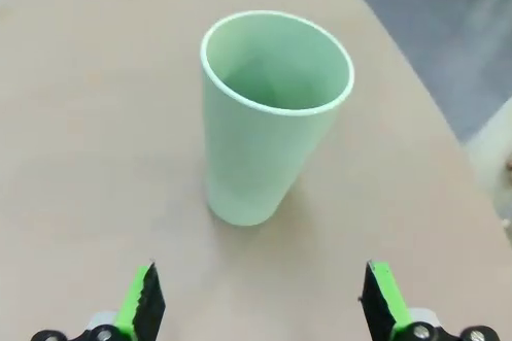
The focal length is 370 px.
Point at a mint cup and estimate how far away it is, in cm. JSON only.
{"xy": [277, 73], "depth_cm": 26.0}
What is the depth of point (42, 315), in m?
0.240
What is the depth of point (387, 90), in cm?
45.0
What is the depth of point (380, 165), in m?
0.381
